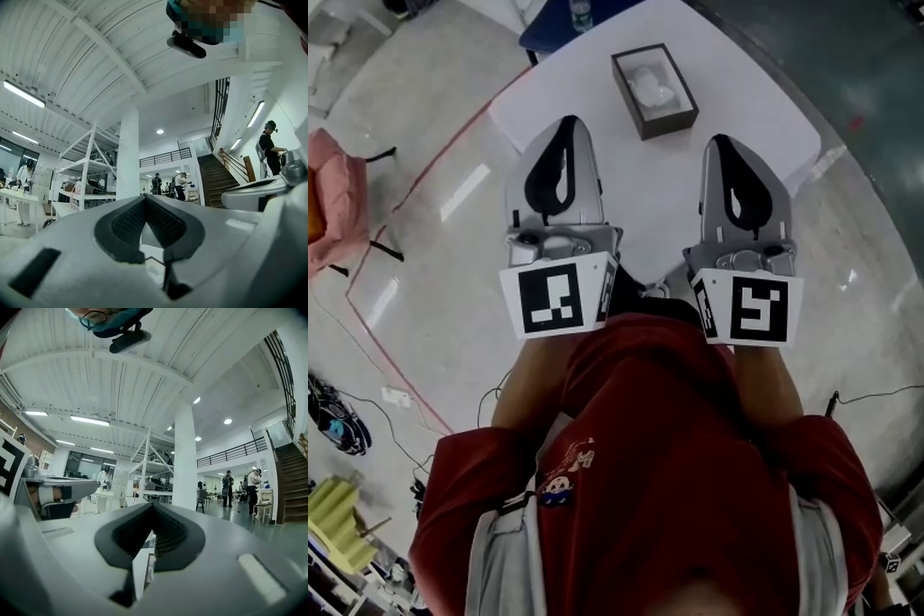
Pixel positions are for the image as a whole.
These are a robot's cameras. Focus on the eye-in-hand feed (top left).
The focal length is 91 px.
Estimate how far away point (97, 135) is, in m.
1.228
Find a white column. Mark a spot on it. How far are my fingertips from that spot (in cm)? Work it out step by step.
Where the fingertips would meet: at (148, 193), depth ≈ 11.0 cm
White column: at (127, 155), depth ≈ 120.3 cm
Forward = object depth - fingertip depth = 120.3 - 11.0 = 109.3 cm
Right of the fingertips ≈ -20.2 cm
Down from the fingertips ≈ 0.1 cm
Total distance = √(forward² + right² + down²) = √(109.3² + (-20.2)² + 0.1²) = 111.2 cm
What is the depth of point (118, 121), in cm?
197.8
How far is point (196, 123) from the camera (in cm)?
595.4
